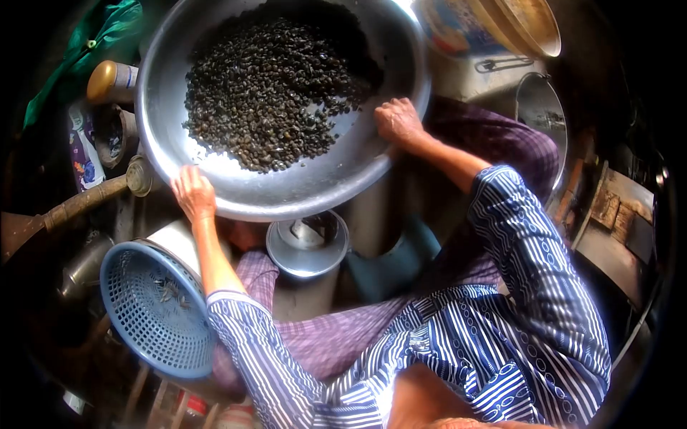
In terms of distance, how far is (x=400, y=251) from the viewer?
534 mm

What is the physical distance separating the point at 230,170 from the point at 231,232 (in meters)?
0.178

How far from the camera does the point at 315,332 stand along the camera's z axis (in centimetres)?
34.8

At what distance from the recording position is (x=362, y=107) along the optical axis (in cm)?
51.9

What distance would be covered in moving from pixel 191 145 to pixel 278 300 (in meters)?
0.606

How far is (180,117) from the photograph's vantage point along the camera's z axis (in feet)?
1.229

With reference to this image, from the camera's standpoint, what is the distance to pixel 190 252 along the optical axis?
406 millimetres

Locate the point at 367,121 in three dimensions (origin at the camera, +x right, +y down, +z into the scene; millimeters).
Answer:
(83, -259, 522)

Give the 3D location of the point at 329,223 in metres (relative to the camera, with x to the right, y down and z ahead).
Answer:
(-0.015, 0.005, 0.643)

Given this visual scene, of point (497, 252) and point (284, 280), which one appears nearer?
point (497, 252)

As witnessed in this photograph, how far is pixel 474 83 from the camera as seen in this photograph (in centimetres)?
51.7

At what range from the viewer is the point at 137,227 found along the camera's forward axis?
55.7cm

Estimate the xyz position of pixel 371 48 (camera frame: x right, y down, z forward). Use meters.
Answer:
(0.093, -0.441, 0.424)

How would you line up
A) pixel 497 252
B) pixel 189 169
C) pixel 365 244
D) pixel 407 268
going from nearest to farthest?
pixel 497 252
pixel 189 169
pixel 407 268
pixel 365 244

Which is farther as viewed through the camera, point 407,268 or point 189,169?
point 407,268

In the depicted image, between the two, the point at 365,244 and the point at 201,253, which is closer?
the point at 201,253

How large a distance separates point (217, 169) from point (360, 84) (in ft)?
1.405

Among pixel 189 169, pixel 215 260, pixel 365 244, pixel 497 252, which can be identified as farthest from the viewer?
pixel 365 244

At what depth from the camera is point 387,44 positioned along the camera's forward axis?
41.0 cm

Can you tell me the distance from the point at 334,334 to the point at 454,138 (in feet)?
1.465

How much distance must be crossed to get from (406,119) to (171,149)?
502 mm

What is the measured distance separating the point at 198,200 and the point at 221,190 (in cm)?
8.8

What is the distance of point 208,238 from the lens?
353mm
